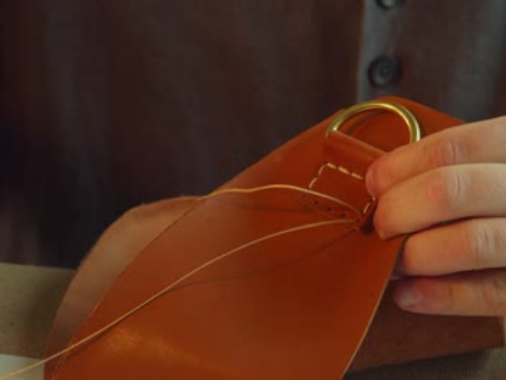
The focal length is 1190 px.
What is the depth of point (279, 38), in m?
0.703
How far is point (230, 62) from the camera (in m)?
0.716
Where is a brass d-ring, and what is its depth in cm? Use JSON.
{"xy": [384, 107], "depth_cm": 53.4}
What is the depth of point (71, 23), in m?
0.723
